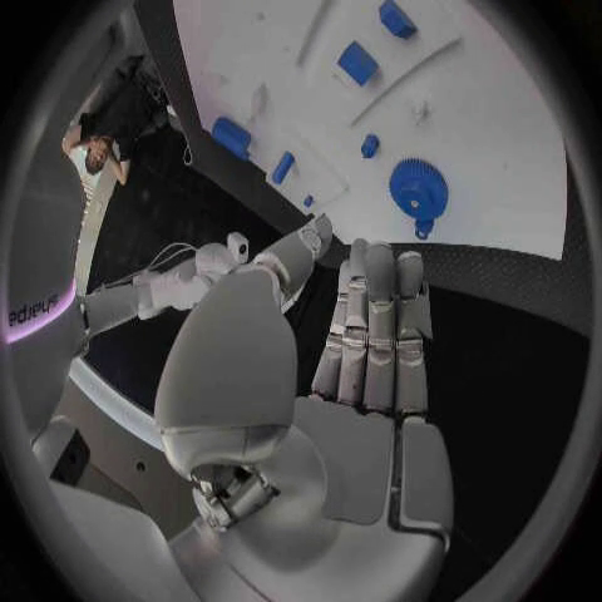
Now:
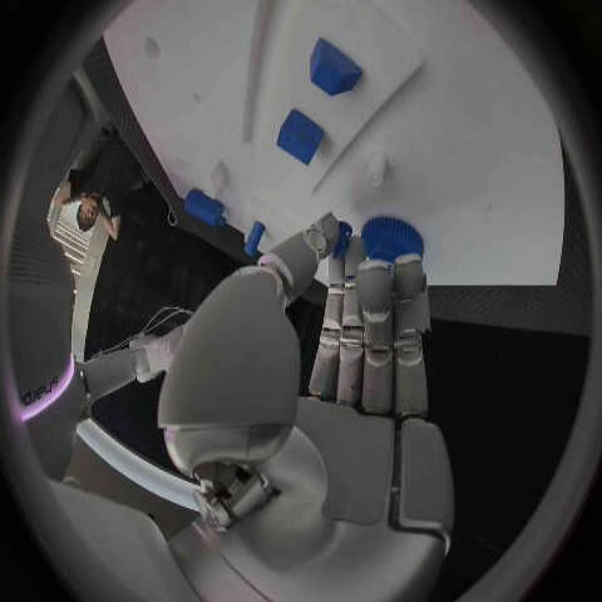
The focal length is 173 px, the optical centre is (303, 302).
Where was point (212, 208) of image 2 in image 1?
[240, 138]
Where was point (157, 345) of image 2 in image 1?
[162, 279]
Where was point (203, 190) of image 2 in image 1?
[235, 116]
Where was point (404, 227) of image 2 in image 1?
[432, 172]
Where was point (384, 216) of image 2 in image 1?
[416, 158]
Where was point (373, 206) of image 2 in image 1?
[407, 147]
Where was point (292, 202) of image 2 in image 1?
[329, 134]
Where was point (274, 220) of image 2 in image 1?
[305, 152]
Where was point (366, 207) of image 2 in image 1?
[401, 147]
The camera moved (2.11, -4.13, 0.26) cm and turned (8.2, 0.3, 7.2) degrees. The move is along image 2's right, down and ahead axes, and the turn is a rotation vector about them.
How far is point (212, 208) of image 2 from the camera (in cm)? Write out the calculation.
In image 1: (240, 138)
Lens distortion: too large to triangulate
Depth ≈ 23.4 cm
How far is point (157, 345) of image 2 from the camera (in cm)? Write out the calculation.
In image 1: (162, 279)
Lens distortion: too large to triangulate
Depth ≈ 35.2 cm
